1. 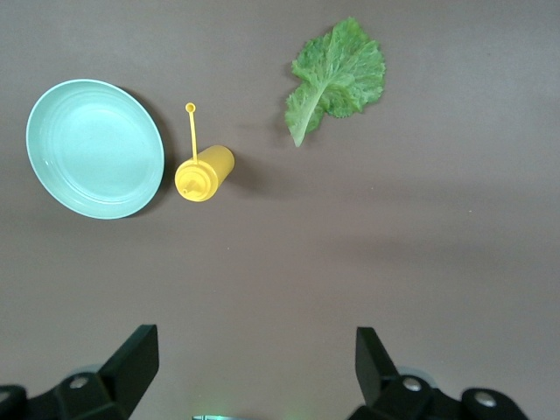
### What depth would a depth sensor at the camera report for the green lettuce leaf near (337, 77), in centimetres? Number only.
44.5

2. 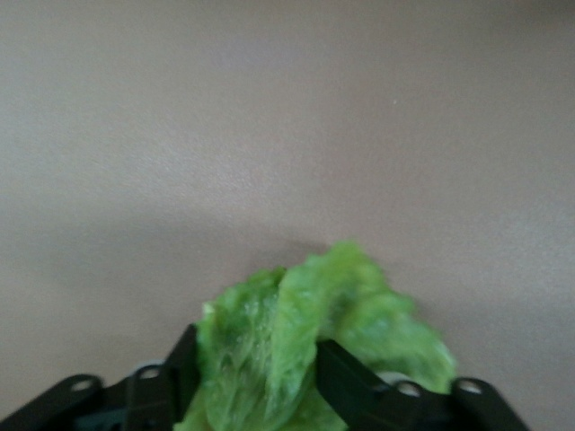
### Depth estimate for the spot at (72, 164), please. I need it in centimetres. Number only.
17.6

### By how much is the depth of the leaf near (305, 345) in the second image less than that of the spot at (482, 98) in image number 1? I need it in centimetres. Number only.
34.5

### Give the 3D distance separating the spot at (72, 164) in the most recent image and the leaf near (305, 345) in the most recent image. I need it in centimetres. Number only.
14.7

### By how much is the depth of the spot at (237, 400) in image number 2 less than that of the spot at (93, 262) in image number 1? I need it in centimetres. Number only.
43.8

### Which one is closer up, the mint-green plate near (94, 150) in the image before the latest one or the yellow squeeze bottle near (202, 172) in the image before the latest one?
yellow squeeze bottle

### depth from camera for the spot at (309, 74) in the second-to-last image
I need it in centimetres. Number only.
44.4

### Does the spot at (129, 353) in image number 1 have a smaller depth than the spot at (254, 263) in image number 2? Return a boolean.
True

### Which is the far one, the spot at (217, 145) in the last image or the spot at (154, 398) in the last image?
spot at (217, 145) in the last image

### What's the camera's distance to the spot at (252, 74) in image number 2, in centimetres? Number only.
16.3

